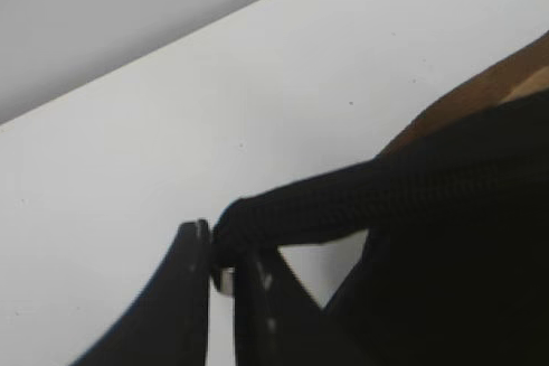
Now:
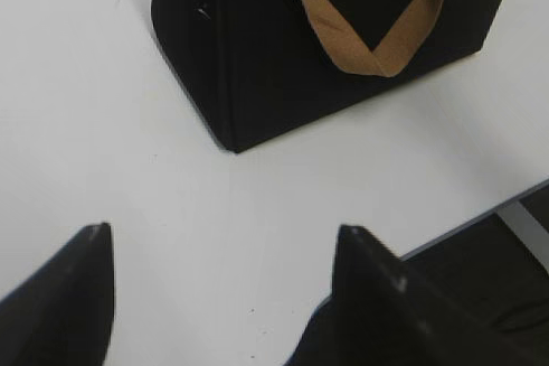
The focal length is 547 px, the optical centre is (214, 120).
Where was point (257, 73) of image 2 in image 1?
out of view
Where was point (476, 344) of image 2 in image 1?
on the gripper
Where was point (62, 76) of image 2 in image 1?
out of view
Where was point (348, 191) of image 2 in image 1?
out of view
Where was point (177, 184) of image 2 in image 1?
out of view
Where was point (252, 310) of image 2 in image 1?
out of view
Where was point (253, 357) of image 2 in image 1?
out of view
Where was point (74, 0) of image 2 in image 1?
out of view
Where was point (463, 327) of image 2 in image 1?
on the gripper
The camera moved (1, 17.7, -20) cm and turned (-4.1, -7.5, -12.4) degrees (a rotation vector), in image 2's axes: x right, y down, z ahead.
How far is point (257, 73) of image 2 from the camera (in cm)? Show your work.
Match in image 1: out of view, so can't triangulate
Depth by eye ~ 38.6 cm
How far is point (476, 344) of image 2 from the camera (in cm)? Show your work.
Match in image 1: it moves with the camera, so can't triangulate
Depth by eye ~ 7.6 cm
